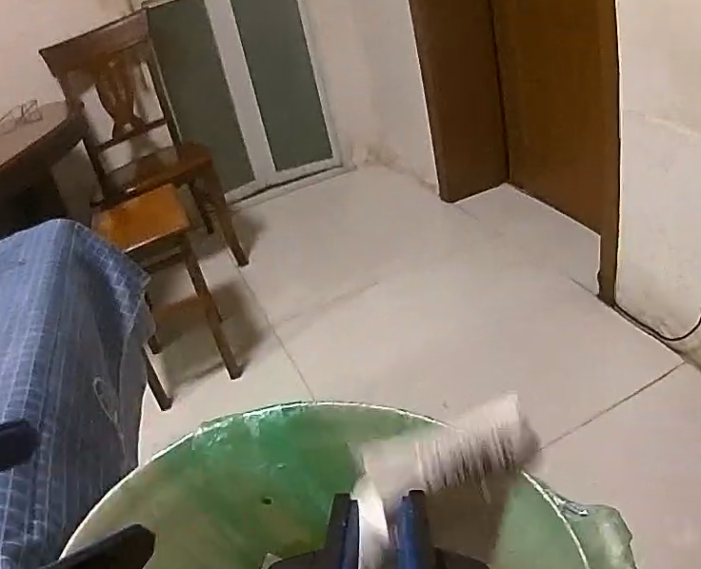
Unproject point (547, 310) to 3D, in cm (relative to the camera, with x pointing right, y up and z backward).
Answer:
(49.6, -6.0, -142.4)

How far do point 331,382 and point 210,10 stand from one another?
5.175 ft

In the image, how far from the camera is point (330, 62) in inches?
90.84

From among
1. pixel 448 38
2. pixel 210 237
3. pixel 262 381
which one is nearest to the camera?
pixel 262 381

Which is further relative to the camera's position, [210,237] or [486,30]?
[210,237]

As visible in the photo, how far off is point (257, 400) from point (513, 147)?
1.263 metres

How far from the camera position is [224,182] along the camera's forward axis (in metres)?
2.400

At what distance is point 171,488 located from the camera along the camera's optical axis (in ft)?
0.858

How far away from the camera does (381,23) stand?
2.013 metres

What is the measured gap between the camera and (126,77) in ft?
6.296

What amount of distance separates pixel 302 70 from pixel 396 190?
25.86 inches

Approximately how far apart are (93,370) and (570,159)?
162.4 centimetres

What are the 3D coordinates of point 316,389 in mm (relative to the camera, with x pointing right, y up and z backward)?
(-81, -249, -1375)

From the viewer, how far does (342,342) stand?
150.5 centimetres

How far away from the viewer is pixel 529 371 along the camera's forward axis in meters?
1.257

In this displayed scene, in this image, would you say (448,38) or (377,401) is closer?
(377,401)

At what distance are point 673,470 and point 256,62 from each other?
206.1 centimetres

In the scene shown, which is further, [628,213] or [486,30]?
[486,30]

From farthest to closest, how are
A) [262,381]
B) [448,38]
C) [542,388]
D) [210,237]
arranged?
[210,237], [448,38], [262,381], [542,388]

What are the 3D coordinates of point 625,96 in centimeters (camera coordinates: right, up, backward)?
(56.1, 40.9, -108.5)

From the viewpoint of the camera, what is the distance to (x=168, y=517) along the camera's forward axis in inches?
10.22

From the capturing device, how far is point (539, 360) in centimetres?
128.2

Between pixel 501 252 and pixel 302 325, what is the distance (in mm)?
625
